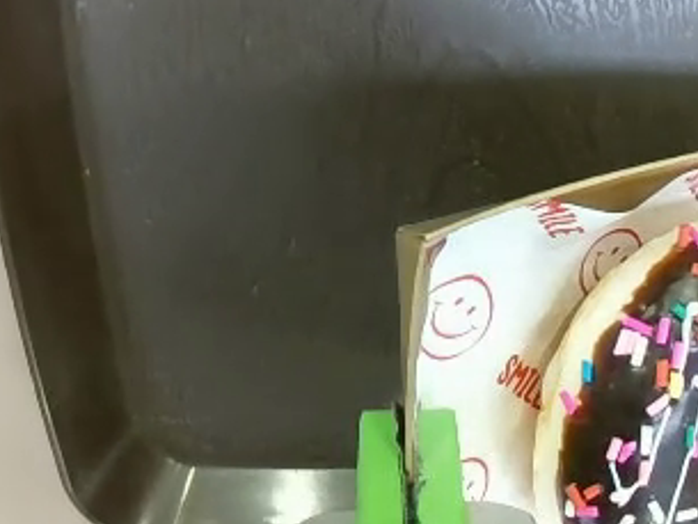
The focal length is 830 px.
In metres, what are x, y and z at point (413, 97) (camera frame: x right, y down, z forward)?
(0.018, -0.046, 0.229)

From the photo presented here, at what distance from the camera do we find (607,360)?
15.0 centimetres

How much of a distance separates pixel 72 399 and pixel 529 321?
165mm

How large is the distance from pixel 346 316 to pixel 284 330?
0.020 m

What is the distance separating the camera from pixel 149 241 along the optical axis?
0.253 meters

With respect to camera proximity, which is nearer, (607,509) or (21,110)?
(607,509)

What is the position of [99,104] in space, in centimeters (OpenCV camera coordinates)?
(-7.5, -4.6, 23.7)

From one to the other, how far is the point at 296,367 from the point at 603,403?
133 mm

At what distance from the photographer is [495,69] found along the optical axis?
223mm

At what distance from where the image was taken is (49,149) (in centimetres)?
23.6

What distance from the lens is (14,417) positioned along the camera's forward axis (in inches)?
11.30

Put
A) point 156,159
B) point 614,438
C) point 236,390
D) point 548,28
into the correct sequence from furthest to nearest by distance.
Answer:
1. point 236,390
2. point 156,159
3. point 548,28
4. point 614,438

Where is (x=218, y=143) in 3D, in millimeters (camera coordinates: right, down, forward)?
(-38, -34, 239)

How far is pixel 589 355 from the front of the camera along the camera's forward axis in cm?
15.1

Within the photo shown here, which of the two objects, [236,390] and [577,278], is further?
[236,390]

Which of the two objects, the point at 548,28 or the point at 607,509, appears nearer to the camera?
the point at 607,509

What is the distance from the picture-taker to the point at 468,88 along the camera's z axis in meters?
0.226

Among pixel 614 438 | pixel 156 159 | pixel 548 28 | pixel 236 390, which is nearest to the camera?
pixel 614 438

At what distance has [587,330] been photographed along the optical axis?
0.151m

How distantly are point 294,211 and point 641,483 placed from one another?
0.132 metres

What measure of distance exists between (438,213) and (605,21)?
0.241ft

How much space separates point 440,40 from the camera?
221mm
